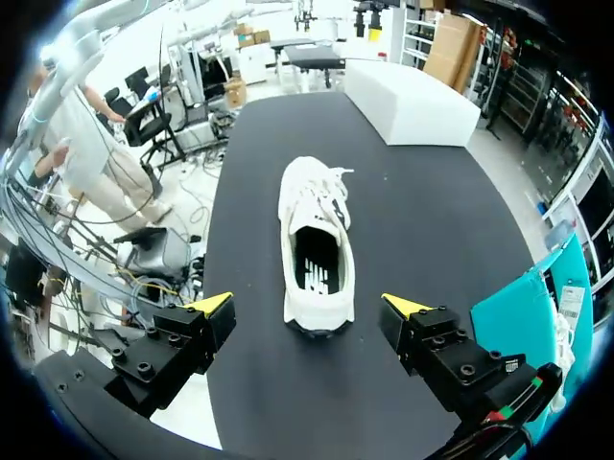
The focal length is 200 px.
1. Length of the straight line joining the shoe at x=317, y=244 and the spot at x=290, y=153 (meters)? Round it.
Looks like 0.26 m.
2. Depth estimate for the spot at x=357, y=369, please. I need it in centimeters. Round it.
Estimated at 21 cm.
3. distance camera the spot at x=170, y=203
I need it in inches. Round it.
I'd estimate 56 in.
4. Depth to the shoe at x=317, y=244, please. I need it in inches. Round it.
Somewhere near 11 in.
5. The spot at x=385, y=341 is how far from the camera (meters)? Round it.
The spot at x=385, y=341 sits about 0.23 m away.
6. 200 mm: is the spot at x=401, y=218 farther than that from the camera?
Yes
